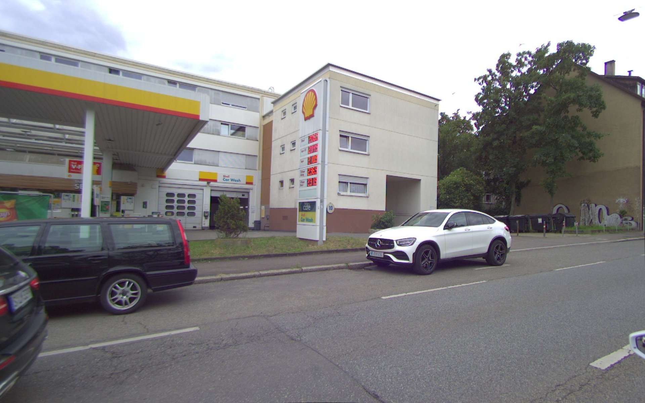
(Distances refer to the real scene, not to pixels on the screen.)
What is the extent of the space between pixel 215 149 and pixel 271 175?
6494 millimetres

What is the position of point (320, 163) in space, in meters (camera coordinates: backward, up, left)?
(-12.19, 1.45, 0.16)

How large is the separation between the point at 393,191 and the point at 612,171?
1802 cm

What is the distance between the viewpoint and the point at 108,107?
454 inches

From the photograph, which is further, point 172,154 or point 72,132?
point 172,154

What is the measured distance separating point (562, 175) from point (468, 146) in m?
8.57

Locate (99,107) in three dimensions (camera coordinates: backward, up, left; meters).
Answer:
(-11.53, 3.24, 7.84)

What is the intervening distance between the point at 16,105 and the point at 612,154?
3783cm

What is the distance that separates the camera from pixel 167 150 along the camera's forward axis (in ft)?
62.7

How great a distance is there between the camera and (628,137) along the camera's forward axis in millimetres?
26309

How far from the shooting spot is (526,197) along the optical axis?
3292 cm

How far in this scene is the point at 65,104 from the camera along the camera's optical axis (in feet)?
37.4

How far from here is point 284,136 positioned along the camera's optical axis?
2532cm

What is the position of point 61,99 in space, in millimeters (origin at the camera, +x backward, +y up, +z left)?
(-10917, 3313, 8703)

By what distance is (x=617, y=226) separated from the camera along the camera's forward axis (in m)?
24.2

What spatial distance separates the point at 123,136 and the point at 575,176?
3461 cm

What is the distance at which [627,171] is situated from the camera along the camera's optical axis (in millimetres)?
26292

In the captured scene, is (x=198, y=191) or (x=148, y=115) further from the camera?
(x=198, y=191)

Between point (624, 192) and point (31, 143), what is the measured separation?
42.4 meters

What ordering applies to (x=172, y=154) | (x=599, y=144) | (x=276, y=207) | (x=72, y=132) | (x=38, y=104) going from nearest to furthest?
(x=38, y=104) → (x=72, y=132) → (x=172, y=154) → (x=276, y=207) → (x=599, y=144)

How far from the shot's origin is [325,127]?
12.3m

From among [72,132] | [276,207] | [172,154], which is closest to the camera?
[72,132]

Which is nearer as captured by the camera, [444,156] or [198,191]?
[198,191]
